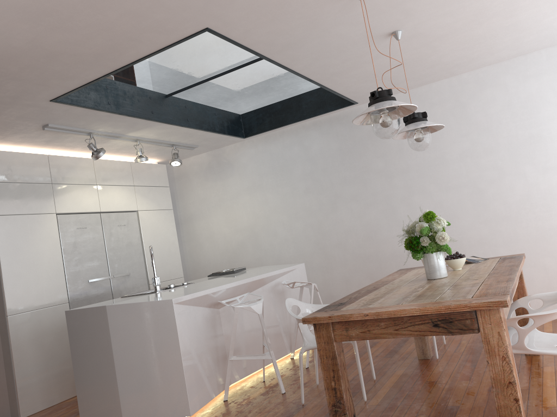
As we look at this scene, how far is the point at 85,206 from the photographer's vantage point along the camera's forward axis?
5248 mm

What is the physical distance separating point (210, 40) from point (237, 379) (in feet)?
9.14

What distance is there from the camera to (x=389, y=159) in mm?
5284

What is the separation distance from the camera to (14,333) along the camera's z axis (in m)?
4.32

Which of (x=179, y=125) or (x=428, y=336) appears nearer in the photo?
(x=428, y=336)

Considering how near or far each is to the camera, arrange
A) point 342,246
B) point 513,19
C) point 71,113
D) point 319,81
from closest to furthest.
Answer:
point 513,19 < point 71,113 < point 319,81 < point 342,246

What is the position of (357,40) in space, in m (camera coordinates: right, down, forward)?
(0.58, -1.25, 3.57)

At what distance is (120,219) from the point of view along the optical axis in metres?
5.66

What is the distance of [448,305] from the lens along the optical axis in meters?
2.11

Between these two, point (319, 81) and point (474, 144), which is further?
point (474, 144)

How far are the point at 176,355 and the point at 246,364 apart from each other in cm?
96

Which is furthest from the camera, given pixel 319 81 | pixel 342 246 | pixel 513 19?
pixel 342 246

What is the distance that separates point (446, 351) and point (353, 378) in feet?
2.89

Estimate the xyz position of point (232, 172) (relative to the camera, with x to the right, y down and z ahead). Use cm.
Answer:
(-60, -47, 629)

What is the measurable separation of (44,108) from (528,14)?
12.5ft

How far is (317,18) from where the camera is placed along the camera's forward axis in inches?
122

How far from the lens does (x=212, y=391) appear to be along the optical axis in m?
3.68

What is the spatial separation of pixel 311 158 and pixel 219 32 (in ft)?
9.31

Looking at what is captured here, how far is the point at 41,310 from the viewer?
458 cm

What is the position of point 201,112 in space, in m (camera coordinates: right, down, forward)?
(-0.85, -1.06, 5.33)

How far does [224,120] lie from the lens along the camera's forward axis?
18.7 ft

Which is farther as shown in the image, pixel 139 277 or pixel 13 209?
pixel 139 277

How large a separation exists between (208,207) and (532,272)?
154 inches
